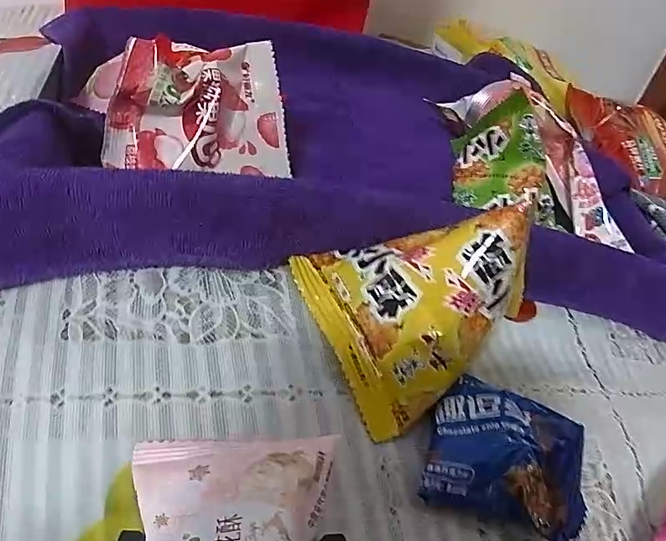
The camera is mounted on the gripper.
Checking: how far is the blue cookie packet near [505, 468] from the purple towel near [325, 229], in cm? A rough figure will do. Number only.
10
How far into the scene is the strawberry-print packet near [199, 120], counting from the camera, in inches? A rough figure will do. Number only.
8
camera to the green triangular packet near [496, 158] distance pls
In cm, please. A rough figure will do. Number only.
24
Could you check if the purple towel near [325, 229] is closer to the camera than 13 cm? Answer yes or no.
No
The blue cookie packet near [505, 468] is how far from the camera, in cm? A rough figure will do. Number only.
14
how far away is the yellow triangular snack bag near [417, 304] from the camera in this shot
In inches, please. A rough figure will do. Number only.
6
